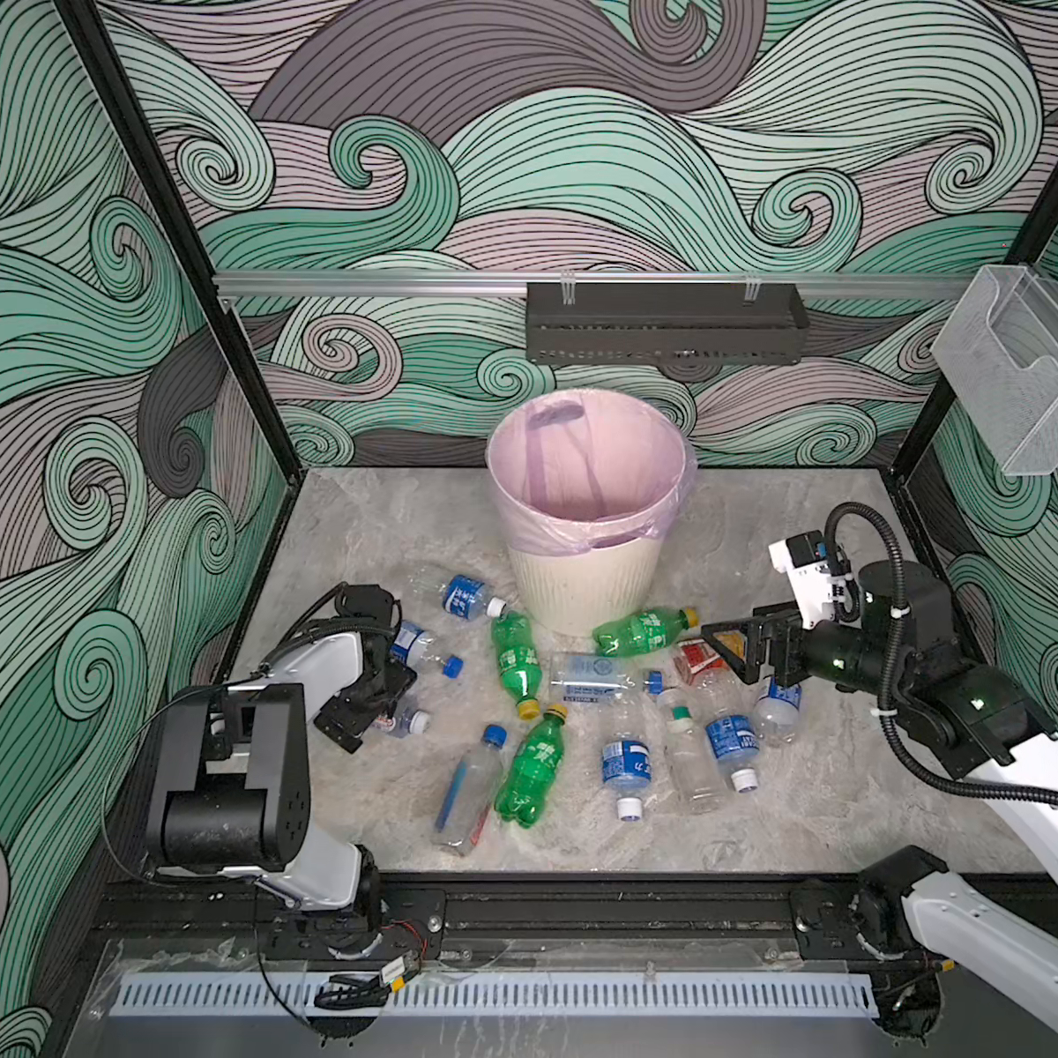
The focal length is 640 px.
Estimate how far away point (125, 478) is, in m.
0.814
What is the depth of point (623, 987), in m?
0.713
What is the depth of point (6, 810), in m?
0.644
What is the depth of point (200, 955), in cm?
73.2
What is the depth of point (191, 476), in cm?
95.5
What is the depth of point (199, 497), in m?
0.978
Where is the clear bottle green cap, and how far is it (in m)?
(695, 774), 0.869 m
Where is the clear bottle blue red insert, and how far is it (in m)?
(464, 808), 0.835 m
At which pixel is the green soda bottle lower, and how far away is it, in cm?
(536, 765), 81.6 cm
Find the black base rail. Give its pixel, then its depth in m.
(140, 919), 0.772 m
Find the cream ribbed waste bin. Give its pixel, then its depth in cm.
(569, 595), 90.5 cm
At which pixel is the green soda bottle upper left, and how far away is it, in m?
(510, 629), 0.983 m
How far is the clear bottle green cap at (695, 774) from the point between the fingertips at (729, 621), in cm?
27.9
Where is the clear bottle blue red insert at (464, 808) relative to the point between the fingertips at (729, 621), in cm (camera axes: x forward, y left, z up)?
12.0, 31.6, -26.3
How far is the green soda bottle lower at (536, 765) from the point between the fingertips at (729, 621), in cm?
31.4
